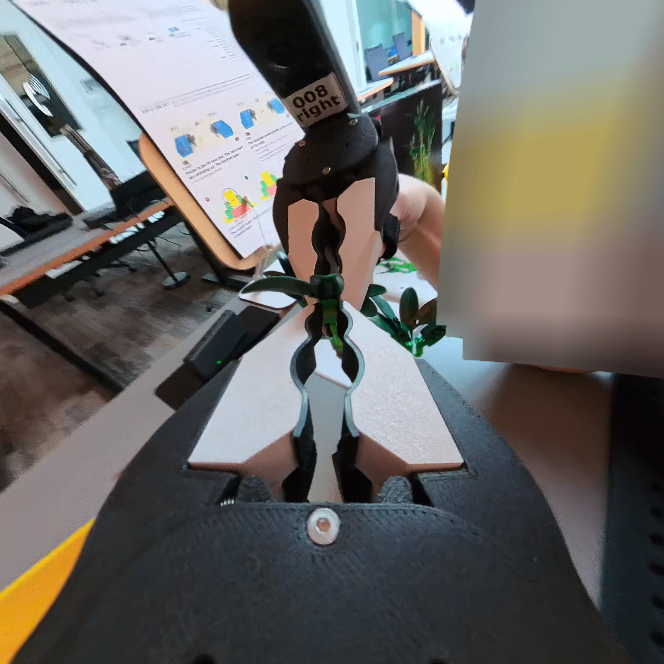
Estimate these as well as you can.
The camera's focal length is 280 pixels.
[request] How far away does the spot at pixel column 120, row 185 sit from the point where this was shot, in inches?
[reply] 49.2 inches
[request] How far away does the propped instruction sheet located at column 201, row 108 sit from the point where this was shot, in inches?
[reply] 17.0 inches
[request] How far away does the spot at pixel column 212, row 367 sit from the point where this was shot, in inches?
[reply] 19.3 inches
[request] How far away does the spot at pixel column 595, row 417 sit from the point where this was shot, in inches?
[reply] 12.1 inches
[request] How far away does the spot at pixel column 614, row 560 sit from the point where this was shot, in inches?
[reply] 8.7 inches
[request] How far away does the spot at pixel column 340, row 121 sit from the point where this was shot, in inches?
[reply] 8.0 inches
